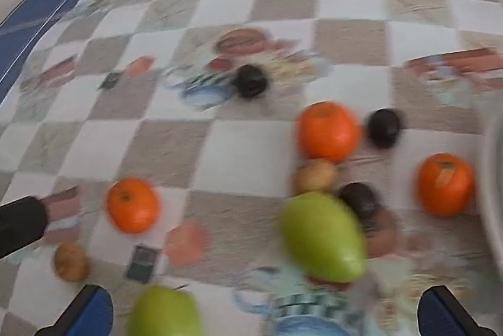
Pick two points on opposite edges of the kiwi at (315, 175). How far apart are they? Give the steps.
True span ≈ 2.6 cm
Edge pixels: (292, 178), (337, 174)
Span in pixels = √((337 − 292)² + (178 − 174)²) = 45 px
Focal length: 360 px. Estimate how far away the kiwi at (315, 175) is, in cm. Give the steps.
Distance from the camera = focal length × true span ÷ span in pixels = 360 × 2.6 ÷ 45 = 20.8 cm
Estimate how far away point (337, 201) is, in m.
0.185
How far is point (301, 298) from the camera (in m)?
0.189
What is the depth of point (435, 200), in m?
0.180
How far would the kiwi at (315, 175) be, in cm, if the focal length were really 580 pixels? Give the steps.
Distance from the camera = focal length × true span ÷ span in pixels = 580 × 2.6 ÷ 45 = 33.5 cm
